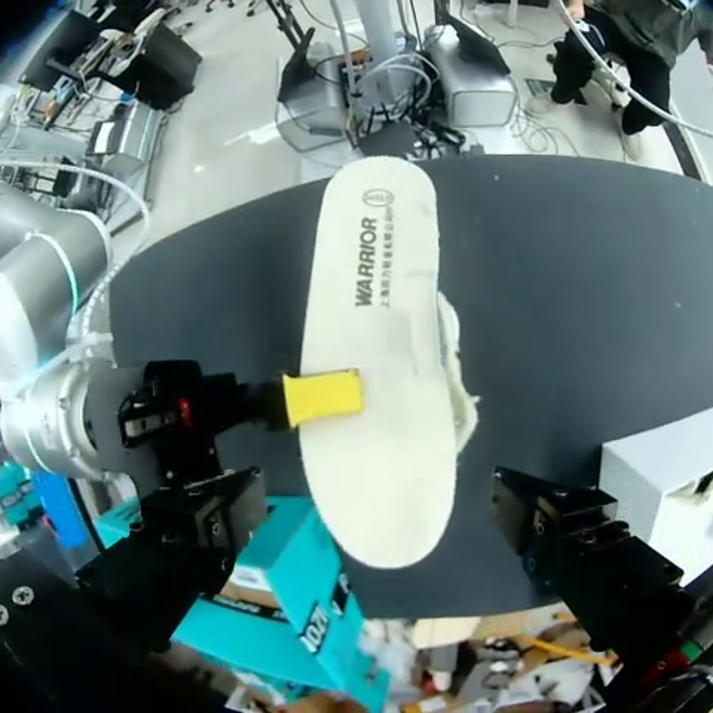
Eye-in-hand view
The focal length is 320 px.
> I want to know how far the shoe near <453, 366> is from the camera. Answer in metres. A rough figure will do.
The depth is 0.28 metres.
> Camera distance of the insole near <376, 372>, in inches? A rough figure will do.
6 inches.
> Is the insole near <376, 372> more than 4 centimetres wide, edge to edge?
yes
